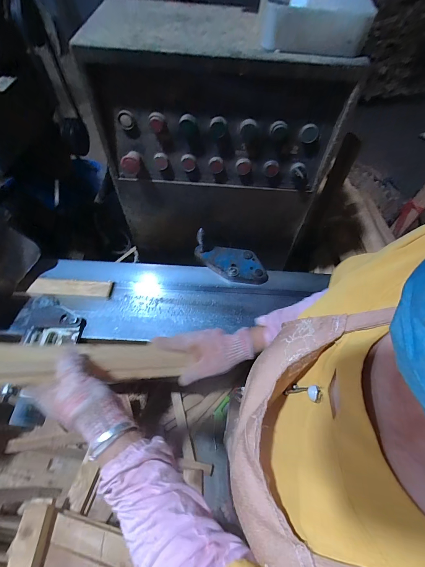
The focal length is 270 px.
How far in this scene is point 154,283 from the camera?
2.274 feet

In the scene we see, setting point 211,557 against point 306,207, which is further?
point 306,207

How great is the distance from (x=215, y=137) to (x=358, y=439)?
50.1 centimetres

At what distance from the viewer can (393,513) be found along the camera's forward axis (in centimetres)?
15.9

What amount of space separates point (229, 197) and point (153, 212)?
0.20 meters

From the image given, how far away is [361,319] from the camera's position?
0.25m

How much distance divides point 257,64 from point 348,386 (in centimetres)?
45.5

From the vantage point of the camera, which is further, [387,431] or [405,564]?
[387,431]

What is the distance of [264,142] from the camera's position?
1.647 feet

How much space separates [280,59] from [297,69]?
0.03m

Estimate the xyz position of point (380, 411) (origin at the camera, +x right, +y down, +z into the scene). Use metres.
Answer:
(0.122, 0.093, 0.196)

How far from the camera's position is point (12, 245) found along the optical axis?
62.8 cm

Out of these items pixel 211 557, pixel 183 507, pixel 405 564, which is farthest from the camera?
pixel 183 507

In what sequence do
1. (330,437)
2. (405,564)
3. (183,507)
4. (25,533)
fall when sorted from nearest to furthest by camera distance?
(405,564) → (330,437) → (183,507) → (25,533)

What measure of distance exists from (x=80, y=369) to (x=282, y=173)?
49.3cm

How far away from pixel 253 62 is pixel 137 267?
0.49 meters

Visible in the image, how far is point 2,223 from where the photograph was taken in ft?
1.97

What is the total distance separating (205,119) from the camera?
1.571 feet

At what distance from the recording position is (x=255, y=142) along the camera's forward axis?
50.3cm

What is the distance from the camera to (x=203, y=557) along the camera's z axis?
0.29 meters

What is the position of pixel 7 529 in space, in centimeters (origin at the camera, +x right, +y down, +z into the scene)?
(-61.1, 73.2, 82.8)

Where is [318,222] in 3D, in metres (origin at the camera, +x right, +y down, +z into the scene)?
(0.408, -0.234, 1.037)

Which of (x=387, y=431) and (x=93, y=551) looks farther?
(x=93, y=551)
